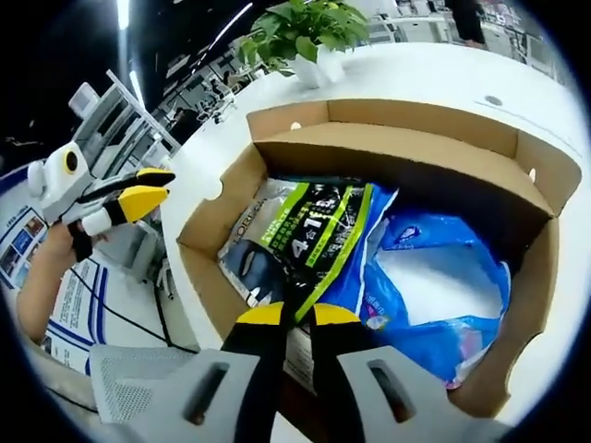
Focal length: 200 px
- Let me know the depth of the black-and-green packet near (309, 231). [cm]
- 15.3cm from the camera.
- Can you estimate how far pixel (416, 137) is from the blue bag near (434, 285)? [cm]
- About 15.2cm.
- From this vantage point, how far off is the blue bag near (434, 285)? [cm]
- The blue bag near (434, 285) sits about 9.3cm away.
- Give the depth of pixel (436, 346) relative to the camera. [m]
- The camera is 0.063m from pixel (436, 346).
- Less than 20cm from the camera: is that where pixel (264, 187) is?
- Nope
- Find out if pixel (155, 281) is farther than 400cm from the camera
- Nope
